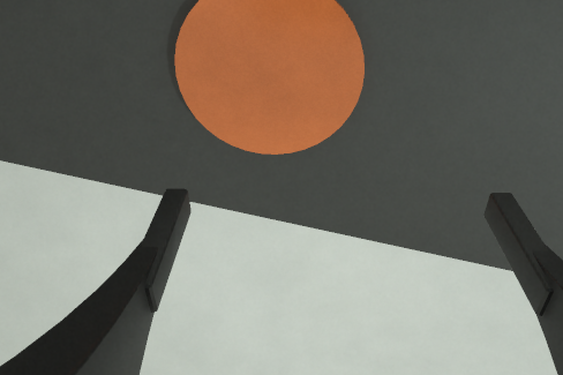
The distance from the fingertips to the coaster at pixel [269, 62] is 3.9 in.
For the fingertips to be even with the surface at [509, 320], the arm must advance 3.8 in.
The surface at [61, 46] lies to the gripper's left.
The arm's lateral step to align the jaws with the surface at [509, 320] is 5.0 in to the right.
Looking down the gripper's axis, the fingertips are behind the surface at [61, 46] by 3.9 in.
